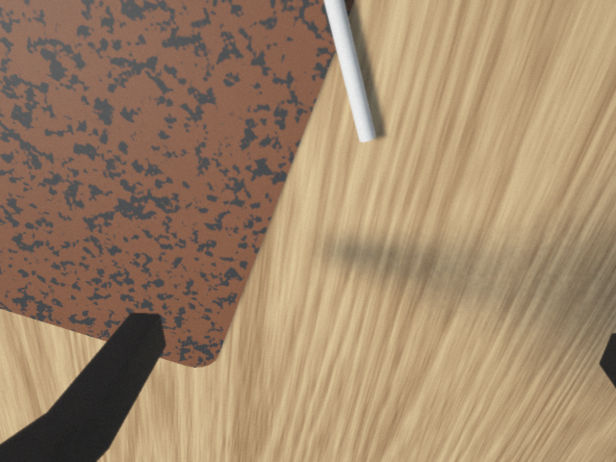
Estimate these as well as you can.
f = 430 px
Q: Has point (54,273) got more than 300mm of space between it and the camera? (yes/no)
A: No
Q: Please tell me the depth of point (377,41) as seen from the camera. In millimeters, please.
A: 109
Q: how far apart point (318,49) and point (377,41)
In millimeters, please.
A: 15
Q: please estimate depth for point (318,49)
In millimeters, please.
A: 111
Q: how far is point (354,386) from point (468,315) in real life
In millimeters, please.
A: 53
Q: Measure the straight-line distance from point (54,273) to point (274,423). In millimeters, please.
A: 101
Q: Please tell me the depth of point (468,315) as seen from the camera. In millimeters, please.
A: 146
